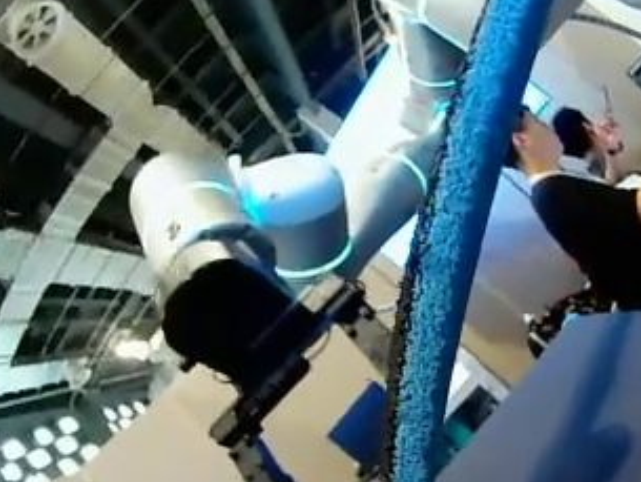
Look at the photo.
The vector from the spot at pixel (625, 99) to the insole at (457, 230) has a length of 2.69 meters.
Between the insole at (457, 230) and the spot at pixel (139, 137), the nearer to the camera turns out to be the insole at (457, 230).
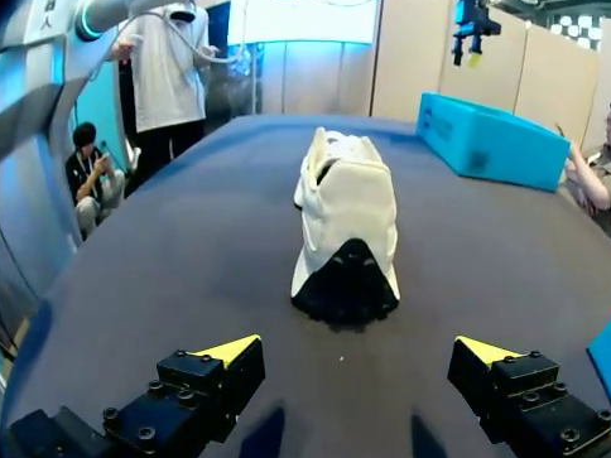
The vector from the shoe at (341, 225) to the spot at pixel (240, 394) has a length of 0.11 meters.
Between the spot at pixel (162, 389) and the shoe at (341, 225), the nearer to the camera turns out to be the spot at pixel (162, 389).
